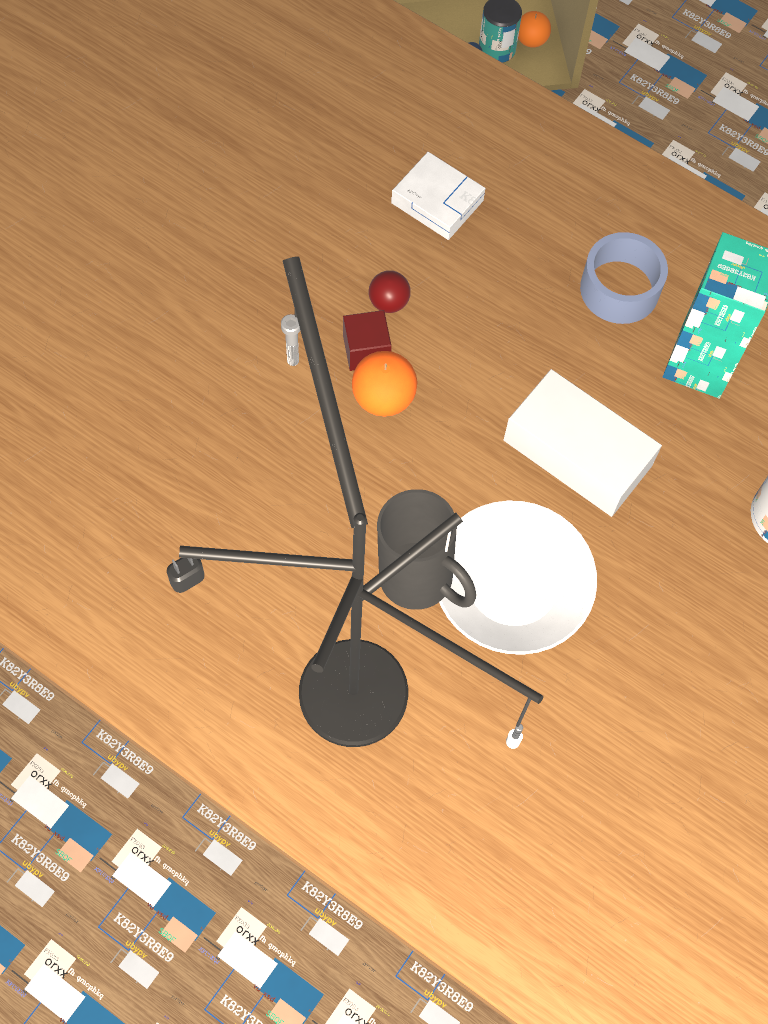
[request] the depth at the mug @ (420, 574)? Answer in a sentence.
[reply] The camera is separated from the mug @ (420, 574) by 1.27 m.
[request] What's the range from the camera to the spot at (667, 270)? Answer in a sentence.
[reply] In this image, the depth of the spot at (667, 270) is roughly 1.63 m.
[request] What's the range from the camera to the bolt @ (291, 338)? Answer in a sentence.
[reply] Relative to the camera, the bolt @ (291, 338) sits at a depth of 1.12 m.
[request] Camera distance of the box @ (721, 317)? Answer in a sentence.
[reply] In camera coordinates, the box @ (721, 317) has a depth of 1.48 m.
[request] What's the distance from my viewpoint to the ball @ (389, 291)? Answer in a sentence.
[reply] The ball @ (389, 291) is at a depth of 1.61 m.
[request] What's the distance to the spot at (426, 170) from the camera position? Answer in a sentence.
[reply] Measured from the camera, the spot at (426, 170) is 1.70 m away.
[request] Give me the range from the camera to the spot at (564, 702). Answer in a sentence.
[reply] From the lens, the spot at (564, 702) is about 1.48 m away.
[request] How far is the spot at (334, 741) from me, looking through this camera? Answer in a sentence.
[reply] The spot at (334, 741) appears at a camera distance of 1.44 m.
